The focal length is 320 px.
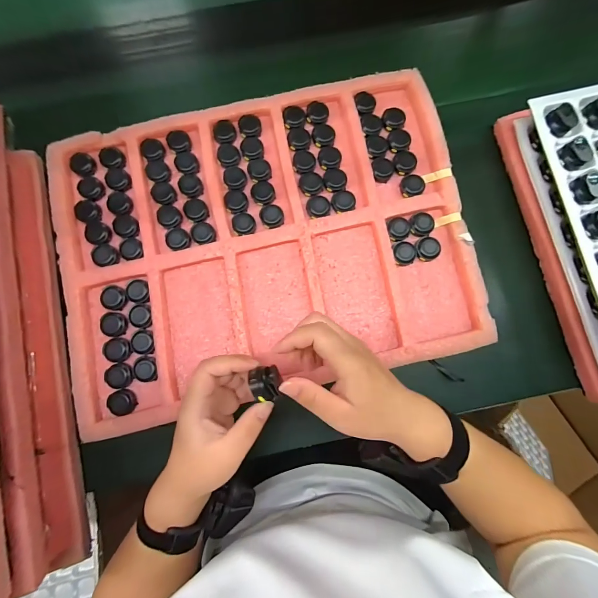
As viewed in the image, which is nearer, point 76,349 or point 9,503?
point 9,503

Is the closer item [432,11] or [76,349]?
[76,349]

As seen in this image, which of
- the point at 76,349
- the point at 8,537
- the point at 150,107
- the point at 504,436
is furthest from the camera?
the point at 150,107

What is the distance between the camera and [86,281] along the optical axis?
1.291ft

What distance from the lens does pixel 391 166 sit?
0.414 m

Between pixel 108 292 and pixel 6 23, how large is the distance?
1332 mm

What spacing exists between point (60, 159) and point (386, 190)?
417 mm

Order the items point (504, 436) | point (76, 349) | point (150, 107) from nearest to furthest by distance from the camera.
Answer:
point (76, 349), point (504, 436), point (150, 107)

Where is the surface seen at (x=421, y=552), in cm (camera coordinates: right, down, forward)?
(9.6, 20.0, 25.3)

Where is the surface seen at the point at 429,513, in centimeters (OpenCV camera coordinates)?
(17.3, 28.4, 42.5)

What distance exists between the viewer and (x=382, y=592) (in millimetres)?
239

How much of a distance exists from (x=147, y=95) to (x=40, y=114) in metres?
0.301

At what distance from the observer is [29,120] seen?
2.043 feet

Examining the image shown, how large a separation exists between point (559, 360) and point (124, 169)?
61.0cm

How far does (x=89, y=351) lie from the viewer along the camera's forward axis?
387 mm

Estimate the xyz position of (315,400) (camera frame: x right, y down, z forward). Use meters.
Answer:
(0.013, 0.079, 0.250)

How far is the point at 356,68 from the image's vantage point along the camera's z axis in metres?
1.096

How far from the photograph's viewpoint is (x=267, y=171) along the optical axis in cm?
41.4

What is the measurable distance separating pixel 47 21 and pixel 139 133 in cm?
128.7

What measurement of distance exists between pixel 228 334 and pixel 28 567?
0.274 meters

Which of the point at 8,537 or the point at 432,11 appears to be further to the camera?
the point at 432,11

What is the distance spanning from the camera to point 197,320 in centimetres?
40.2

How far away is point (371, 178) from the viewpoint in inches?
16.16
